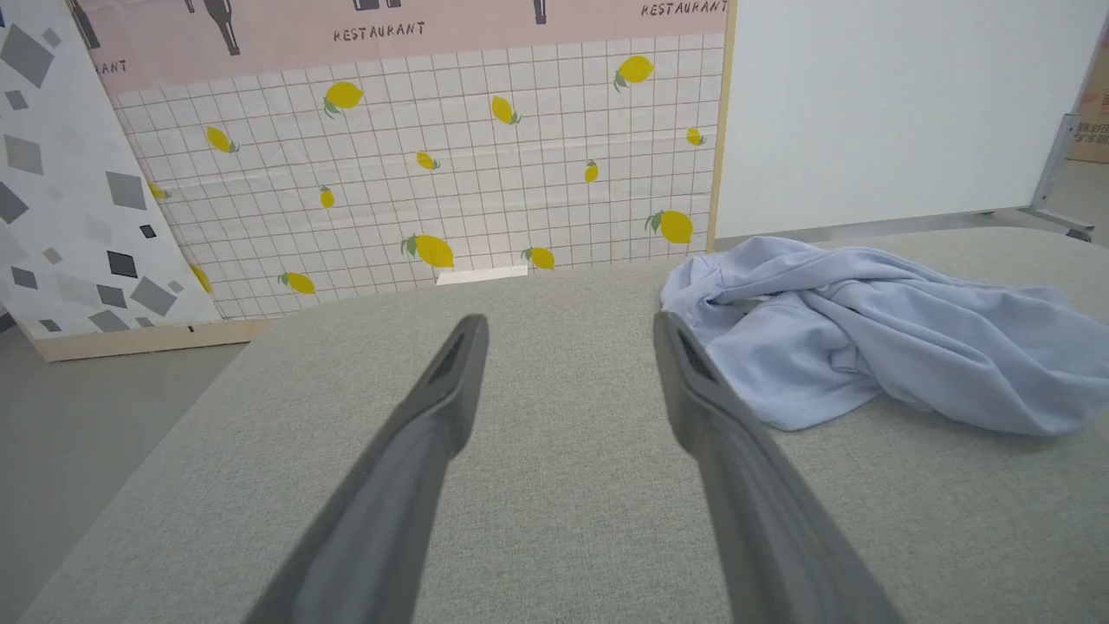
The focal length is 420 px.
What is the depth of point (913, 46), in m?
1.03
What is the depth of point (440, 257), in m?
1.02
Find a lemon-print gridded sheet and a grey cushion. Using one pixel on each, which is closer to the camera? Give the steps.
Lemon-print gridded sheet: pixel (506, 200), depth ≈ 96.6 cm
Grey cushion: pixel (572, 538), depth ≈ 23.3 cm
Comparison: 23.3 < 96.6
Closer: grey cushion
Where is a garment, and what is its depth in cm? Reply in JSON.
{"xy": [864, 326], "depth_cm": 27.6}
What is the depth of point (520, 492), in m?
0.26
